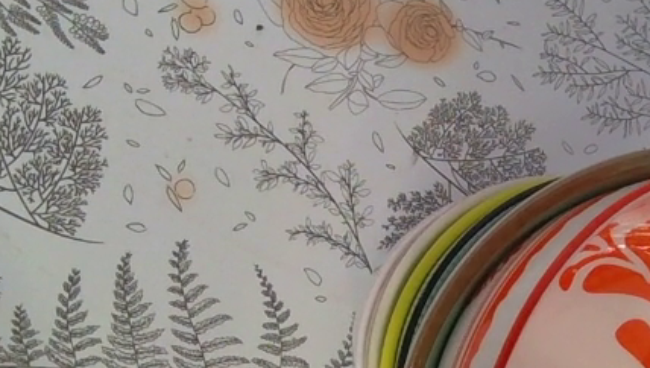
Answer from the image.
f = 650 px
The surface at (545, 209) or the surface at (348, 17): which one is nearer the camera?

The surface at (545, 209) is nearer.

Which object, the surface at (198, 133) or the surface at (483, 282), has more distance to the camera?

The surface at (198, 133), I'd say.

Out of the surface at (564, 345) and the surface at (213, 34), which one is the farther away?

I think the surface at (213, 34).

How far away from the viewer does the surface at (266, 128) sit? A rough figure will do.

The surface at (266, 128) sits about 0.26 m away.

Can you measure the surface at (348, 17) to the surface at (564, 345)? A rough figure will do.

Looks like 0.16 m.

